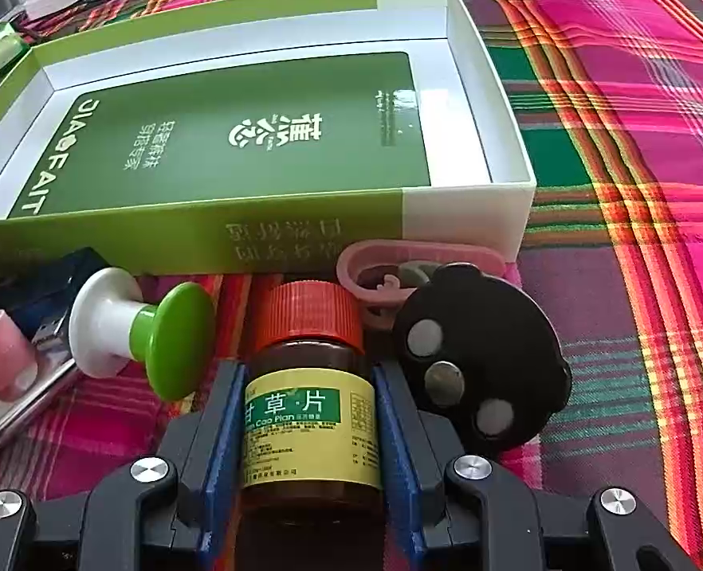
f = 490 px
1. Is pixel (55,242) less than 70 mm out from the lens?
no
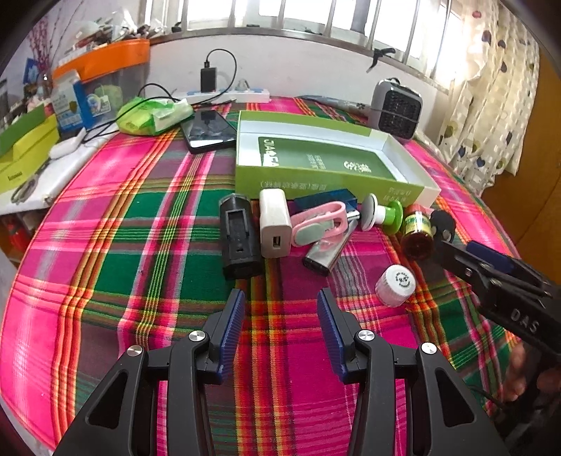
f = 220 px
2. Is pixel (113,192) less than 90 mm out from the lens?
no
